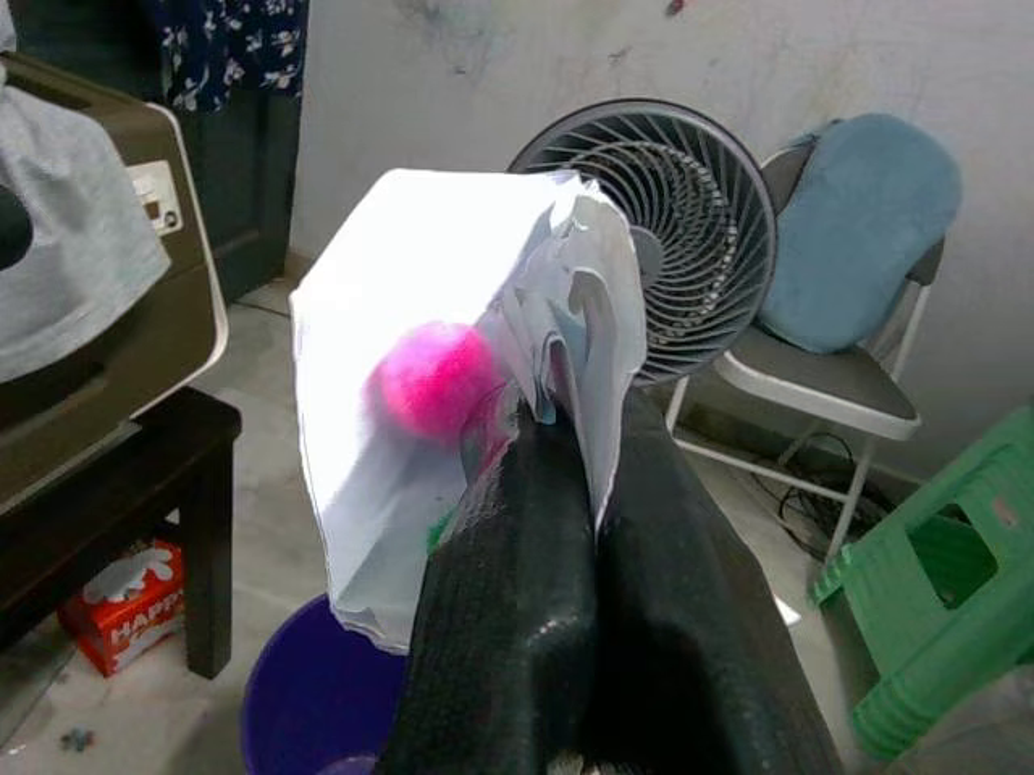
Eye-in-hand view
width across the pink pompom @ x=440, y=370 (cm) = 2
